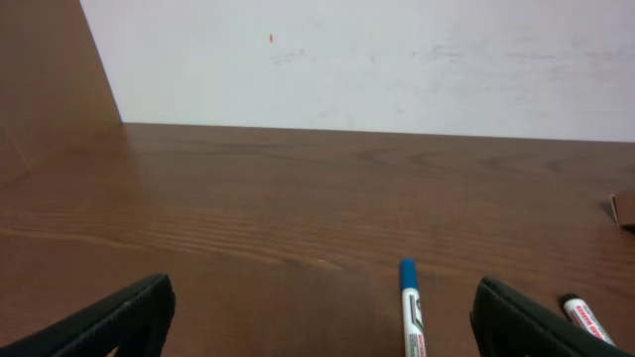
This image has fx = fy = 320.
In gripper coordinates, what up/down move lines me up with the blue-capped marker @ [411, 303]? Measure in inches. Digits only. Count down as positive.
5.4
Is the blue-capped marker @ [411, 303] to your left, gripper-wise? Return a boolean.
False
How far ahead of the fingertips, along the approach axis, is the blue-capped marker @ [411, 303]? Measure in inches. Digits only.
4.8
